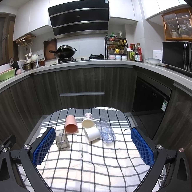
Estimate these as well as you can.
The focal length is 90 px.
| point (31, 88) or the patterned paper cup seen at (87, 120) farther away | point (31, 88) |
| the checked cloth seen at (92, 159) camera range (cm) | 33 |
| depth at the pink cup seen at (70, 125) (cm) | 49 |
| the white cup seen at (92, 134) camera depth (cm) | 41 |
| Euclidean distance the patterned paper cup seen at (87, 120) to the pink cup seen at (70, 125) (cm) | 10 |
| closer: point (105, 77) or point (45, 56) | point (105, 77) |
